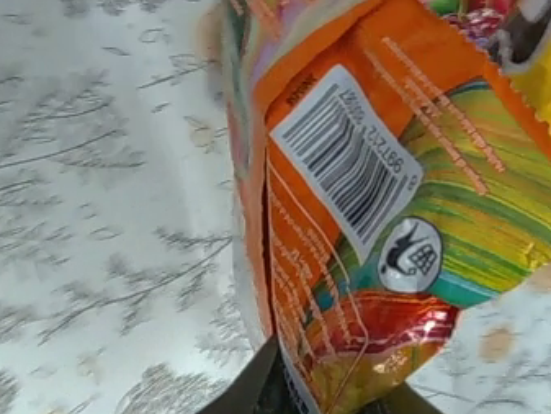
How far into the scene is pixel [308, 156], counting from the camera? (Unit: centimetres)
Depth: 10.4 cm.
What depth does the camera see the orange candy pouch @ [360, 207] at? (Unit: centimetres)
About 9.5 cm from the camera.
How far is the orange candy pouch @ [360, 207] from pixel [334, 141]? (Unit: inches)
0.5 in or so.
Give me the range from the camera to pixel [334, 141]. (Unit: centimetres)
Roughly 10.1 cm.
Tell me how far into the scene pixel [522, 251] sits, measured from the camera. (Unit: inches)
Pixel [522, 251] sits about 3.3 in away.
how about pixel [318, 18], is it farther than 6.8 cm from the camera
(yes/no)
yes
